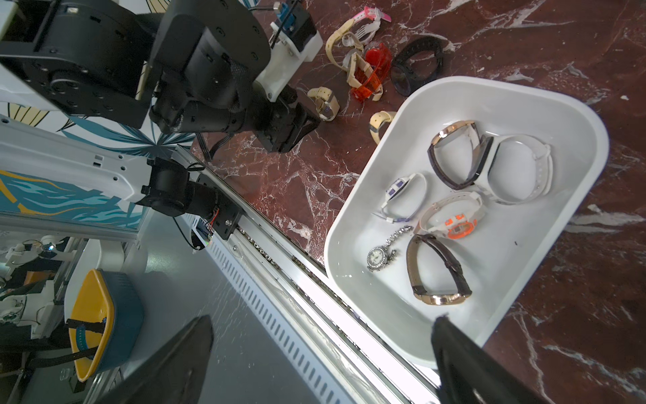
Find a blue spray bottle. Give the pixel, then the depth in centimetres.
There isn't a blue spray bottle in this view.

At what distance from the camera does point x=537, y=296 appear, in centimetres?
21.1 cm

What's the camera depth reading for point x=367, y=289, in centimetres?
27.3 cm

Give the pixel coordinates of any box.
x=566, y=157

